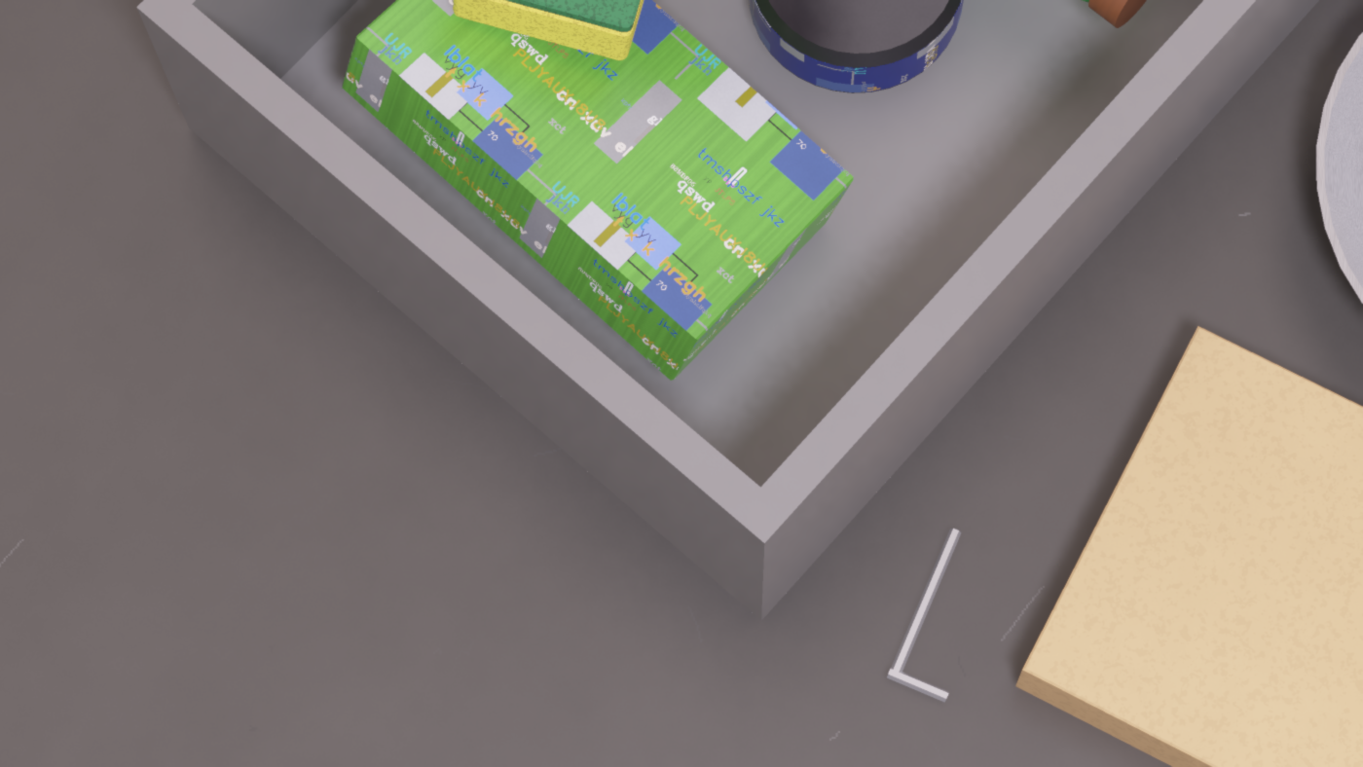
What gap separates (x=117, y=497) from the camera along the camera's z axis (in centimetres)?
126.6

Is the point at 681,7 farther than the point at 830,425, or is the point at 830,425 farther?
the point at 681,7

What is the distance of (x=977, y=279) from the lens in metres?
1.16

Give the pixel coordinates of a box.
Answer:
(607, 163)

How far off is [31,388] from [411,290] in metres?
0.16

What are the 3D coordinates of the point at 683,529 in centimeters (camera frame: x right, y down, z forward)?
(0.1, 5.3, 121.8)

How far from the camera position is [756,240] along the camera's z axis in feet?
4.04

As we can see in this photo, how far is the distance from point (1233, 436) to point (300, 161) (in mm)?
358

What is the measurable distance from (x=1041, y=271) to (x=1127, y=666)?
148 mm

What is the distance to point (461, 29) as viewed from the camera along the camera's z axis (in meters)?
1.24

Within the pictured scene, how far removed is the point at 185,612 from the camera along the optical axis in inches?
49.33

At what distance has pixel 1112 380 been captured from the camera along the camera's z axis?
50.17 inches

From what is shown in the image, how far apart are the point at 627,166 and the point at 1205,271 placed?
232 millimetres

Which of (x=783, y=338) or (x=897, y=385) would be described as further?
(x=783, y=338)

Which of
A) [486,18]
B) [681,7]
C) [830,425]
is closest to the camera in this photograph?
[830,425]

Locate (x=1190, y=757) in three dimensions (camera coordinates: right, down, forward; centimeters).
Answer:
(18.4, 13.6, 120.4)

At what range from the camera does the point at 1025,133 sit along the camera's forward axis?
130.1 centimetres

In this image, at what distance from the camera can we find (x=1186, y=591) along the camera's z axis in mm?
1218
